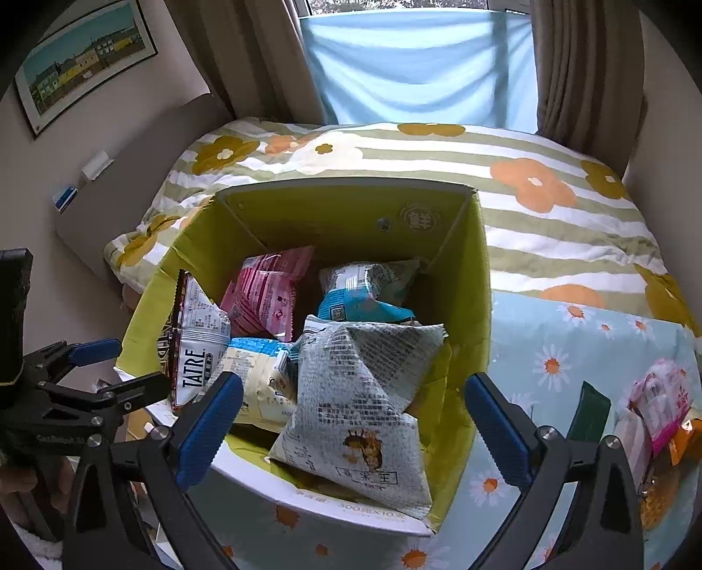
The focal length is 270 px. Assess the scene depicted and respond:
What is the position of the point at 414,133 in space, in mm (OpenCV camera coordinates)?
(241, -626, 851)

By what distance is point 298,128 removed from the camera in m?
1.112

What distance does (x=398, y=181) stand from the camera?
0.716 ft

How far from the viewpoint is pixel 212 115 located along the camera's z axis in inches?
40.85

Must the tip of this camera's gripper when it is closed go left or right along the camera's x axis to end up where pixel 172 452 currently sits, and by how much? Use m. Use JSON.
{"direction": "left", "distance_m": 0.052}

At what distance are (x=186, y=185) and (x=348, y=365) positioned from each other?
3.634 feet

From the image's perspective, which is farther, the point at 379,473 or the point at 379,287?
the point at 379,287

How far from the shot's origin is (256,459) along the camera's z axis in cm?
16.0

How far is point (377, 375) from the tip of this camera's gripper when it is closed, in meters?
0.017

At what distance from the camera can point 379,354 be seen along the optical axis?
0.141m

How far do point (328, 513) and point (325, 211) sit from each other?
261mm

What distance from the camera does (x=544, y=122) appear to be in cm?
73.9

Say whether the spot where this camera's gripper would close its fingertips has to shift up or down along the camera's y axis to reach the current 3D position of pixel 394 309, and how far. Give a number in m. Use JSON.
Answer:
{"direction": "up", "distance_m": 0.029}

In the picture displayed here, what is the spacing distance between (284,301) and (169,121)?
132.8 cm

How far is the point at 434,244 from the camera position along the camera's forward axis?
0.261 m

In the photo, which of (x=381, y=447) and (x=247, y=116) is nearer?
(x=381, y=447)

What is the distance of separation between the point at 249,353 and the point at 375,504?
151mm

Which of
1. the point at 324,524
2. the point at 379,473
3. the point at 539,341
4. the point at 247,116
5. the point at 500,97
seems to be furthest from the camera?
the point at 247,116

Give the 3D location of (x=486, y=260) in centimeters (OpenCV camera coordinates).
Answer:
(8.9, -2.6, 16.0)

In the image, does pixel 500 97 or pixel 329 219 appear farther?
pixel 500 97

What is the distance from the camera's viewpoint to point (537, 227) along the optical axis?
54.7 cm

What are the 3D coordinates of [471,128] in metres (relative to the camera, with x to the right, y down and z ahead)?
(0.466, -0.662, 0.807)

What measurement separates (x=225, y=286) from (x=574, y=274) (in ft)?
2.204

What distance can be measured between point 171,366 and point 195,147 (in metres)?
1.236

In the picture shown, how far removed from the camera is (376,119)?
3.899 ft

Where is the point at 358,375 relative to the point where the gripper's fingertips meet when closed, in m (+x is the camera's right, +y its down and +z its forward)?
(0.003, 0.002, 0.002)

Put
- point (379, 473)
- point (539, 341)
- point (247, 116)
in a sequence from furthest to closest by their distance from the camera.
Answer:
point (247, 116), point (539, 341), point (379, 473)
